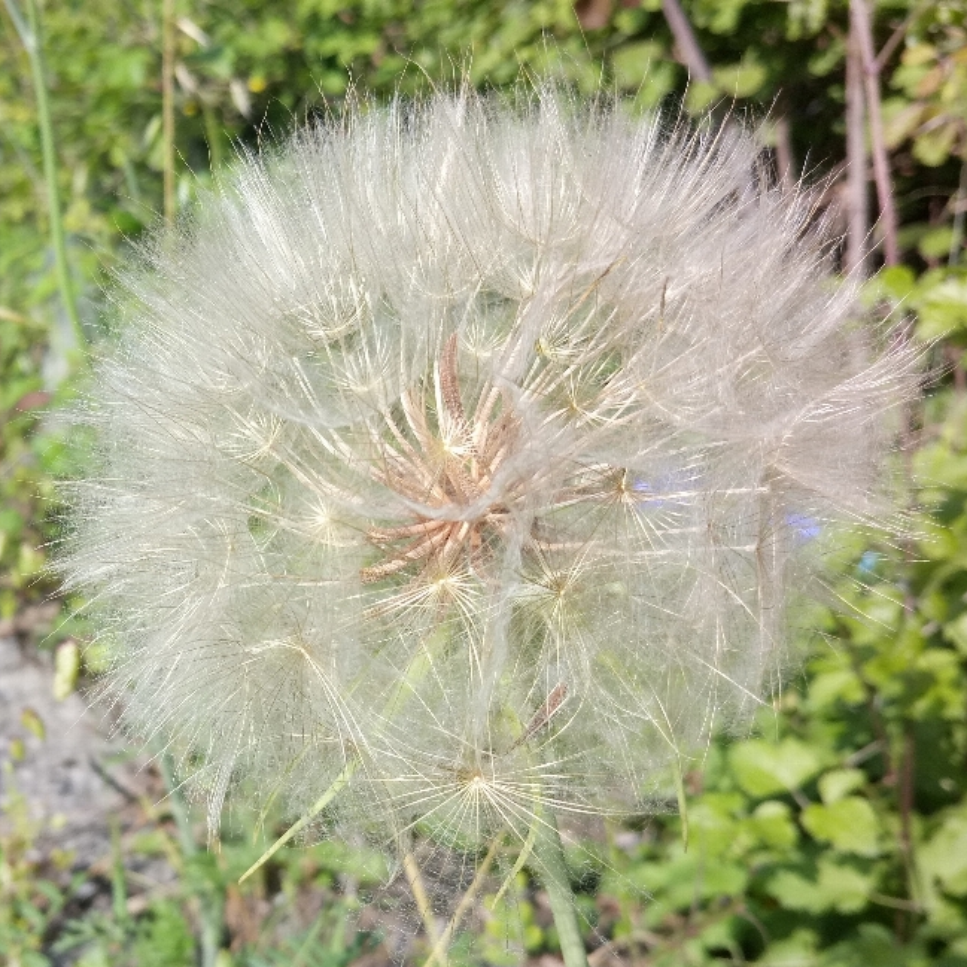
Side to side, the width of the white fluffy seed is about 0.093 metres.
